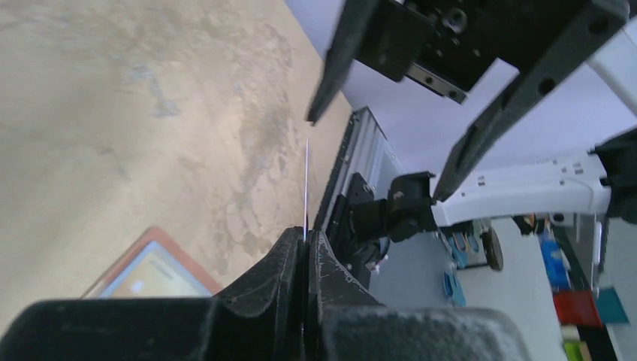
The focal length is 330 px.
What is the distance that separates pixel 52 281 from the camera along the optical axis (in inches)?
8.62

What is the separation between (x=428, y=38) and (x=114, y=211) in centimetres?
27.0

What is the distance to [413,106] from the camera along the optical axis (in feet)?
2.314

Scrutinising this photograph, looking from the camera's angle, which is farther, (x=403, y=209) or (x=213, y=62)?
(x=403, y=209)

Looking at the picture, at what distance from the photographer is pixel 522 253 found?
2476mm

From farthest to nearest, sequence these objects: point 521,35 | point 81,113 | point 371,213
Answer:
point 371,213
point 81,113
point 521,35

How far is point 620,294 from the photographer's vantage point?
80.66 inches

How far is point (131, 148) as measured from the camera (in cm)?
28.5

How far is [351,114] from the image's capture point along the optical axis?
714 mm

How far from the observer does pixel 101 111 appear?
0.890 ft

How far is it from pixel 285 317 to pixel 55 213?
24.4 centimetres

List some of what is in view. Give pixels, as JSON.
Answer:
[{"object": "card", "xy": [307, 187]}]

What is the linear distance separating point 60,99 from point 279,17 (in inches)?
14.93

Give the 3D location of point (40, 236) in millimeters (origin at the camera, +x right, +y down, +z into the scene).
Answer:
(-194, 37, 220)

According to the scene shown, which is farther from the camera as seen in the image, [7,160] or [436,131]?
[436,131]

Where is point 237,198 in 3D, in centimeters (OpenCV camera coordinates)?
(-9.7, 1.9, 37.0)

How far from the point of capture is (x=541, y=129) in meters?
0.649

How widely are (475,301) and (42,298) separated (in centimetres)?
272.3
